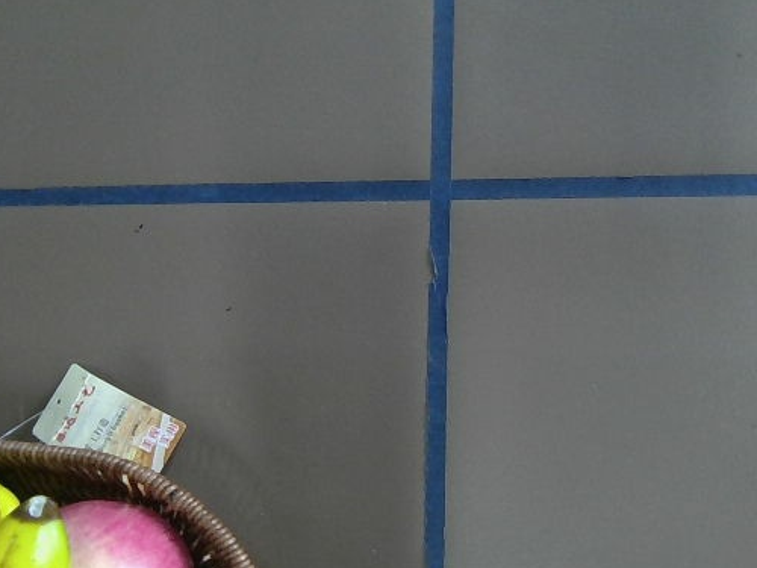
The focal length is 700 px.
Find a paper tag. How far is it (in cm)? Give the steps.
Location: (90, 414)
Endpoints: (51, 398), (166, 460)
Size in pixels = sqrt((166 - 51)^2 + (460 - 398)^2) = 131 px
Real size: about 7.1 cm
Depth = focal length * real size / size in pixels = 700 * 7.1 / 131 = 37.9 cm
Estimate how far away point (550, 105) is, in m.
0.340
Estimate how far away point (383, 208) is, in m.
0.352
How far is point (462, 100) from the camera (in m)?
0.346
